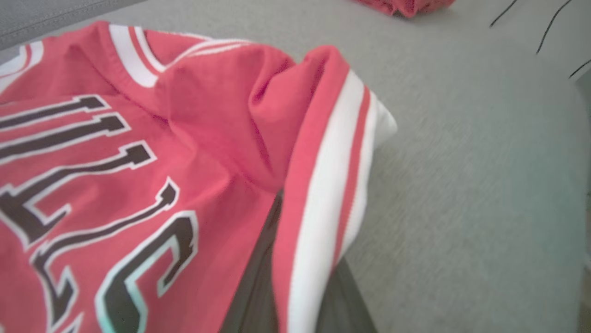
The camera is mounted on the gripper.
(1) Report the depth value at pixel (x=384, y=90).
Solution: It's roughly 192 millimeters from the lens.
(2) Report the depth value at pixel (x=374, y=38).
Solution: It's roughly 229 millimeters from the lens.
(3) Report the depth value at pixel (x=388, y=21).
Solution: It's roughly 257 millimeters from the lens.
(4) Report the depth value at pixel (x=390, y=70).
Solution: It's roughly 206 millimeters from the lens.
